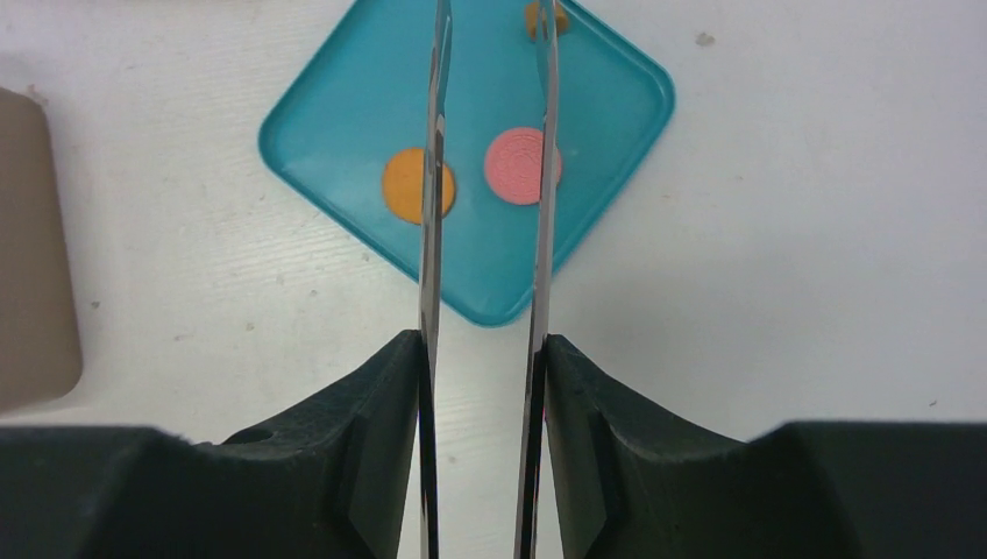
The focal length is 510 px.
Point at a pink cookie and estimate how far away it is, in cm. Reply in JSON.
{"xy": [512, 163], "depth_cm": 29.3}
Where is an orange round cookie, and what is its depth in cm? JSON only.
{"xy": [402, 177], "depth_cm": 29.0}
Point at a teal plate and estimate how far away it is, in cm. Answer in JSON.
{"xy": [347, 115], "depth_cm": 29.7}
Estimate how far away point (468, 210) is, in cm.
29.9
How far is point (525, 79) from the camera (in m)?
0.30
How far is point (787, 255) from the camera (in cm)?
30.4
